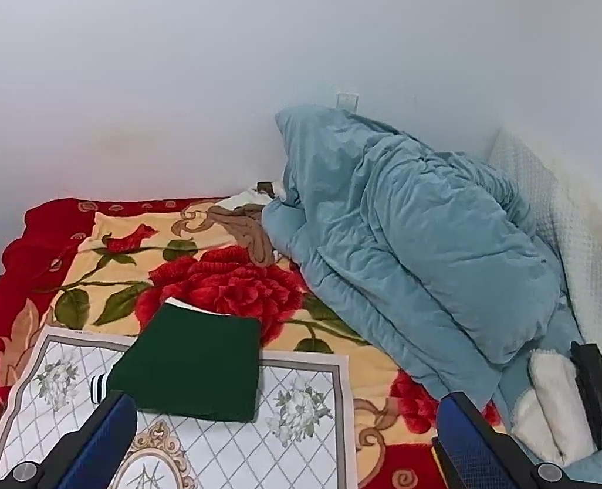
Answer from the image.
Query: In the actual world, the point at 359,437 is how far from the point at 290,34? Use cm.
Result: 130.1 centimeters
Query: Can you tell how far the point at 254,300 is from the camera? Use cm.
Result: 107.8 centimeters
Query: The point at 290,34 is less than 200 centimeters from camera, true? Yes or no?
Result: Yes
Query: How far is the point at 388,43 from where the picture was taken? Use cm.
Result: 122.3 centimeters
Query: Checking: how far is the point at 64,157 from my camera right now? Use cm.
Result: 122.4 centimeters
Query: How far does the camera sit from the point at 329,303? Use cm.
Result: 110.3 centimeters
